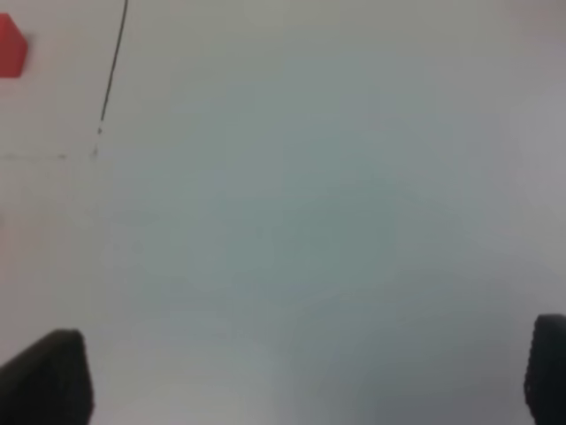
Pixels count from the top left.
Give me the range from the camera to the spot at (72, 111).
I'd say 0.47 m.

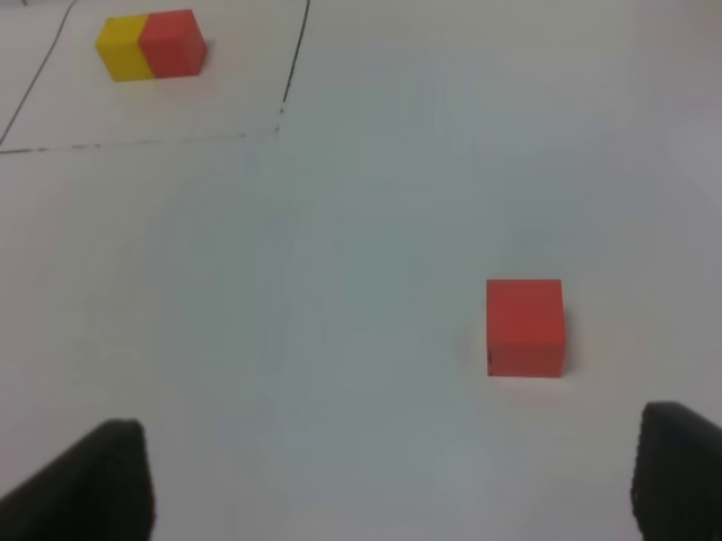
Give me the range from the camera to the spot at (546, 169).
I'd say 0.47 m.

